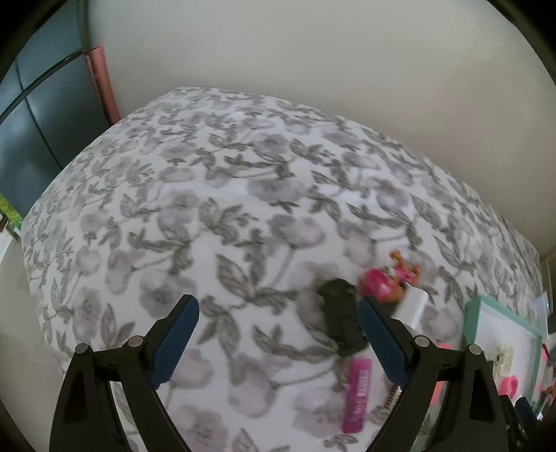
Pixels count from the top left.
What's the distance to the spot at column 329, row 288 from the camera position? The depth is 18.7 centimeters.
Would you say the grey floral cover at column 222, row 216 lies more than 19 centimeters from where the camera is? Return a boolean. True
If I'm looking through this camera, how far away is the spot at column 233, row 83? Roughly 47.7 centimeters.
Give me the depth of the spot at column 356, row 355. Close to 17.3 centimeters.
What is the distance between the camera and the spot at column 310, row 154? The depth is 31.8 centimeters.
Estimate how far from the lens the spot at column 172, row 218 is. Approximately 24.8 centimeters.
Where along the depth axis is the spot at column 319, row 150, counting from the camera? Maybe 32.5 centimeters.
